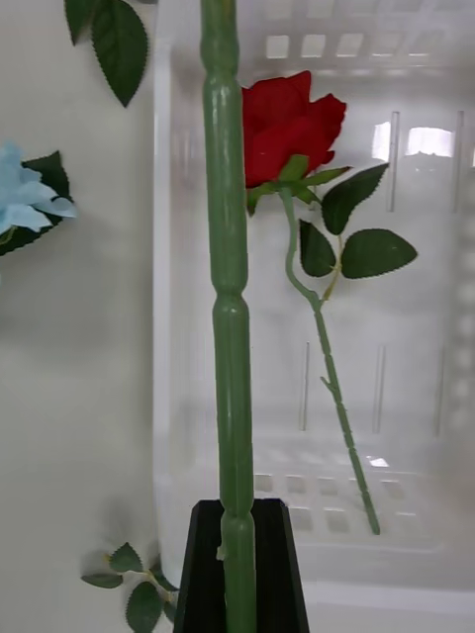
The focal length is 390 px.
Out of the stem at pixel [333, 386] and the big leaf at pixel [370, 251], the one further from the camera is the stem.
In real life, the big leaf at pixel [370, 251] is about 4.5 cm long.
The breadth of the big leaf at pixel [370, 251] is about 3.0 cm.
